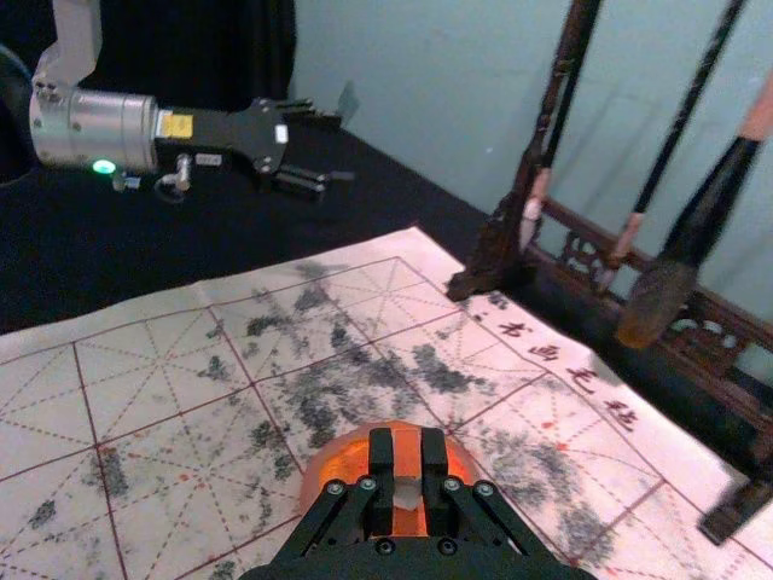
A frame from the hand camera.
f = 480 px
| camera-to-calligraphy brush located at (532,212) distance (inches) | 15.1 |
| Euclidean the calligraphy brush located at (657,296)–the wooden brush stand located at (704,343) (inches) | 1.9 |
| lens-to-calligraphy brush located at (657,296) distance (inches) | 11.4 |
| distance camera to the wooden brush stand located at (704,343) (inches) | 11.8 |
